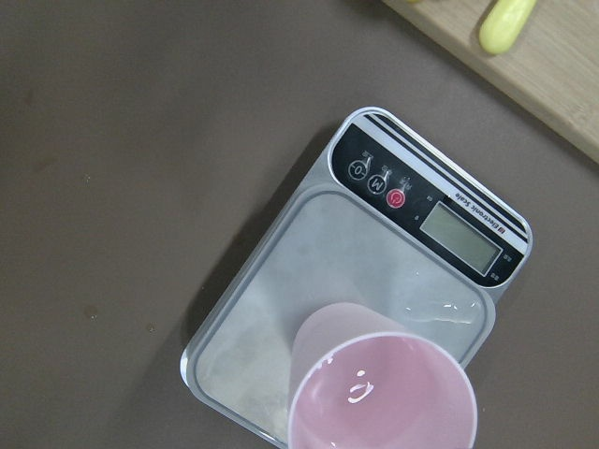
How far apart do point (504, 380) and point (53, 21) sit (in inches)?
14.74

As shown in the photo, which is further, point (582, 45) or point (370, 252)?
point (582, 45)

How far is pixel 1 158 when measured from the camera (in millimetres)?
258

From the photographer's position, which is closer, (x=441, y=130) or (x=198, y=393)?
(x=198, y=393)

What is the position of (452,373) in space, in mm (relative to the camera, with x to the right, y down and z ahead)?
(62, 60, 178)

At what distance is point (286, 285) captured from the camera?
0.247m

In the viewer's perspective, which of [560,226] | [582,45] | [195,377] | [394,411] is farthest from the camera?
[560,226]

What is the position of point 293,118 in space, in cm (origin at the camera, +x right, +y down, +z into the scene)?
(-0.4, -6.9, 27.5)

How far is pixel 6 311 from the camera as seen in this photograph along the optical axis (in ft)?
0.873

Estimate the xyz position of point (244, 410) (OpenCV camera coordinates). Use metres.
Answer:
(-0.032, 0.106, 0.252)

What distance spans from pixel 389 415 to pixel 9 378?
23.2 cm

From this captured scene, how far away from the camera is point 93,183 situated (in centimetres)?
26.5

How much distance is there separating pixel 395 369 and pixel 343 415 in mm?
38

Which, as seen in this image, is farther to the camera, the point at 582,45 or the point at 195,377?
the point at 582,45

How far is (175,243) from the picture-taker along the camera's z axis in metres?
0.274

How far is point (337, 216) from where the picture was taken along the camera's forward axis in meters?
0.246

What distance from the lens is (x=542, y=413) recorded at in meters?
0.315

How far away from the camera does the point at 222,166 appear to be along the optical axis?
10.73 inches

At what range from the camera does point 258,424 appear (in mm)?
254

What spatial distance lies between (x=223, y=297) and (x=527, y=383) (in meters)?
0.228

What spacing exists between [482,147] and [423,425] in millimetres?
182

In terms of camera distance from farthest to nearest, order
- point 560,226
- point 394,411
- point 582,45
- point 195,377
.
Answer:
point 560,226, point 582,45, point 195,377, point 394,411

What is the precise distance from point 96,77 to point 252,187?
0.113 metres
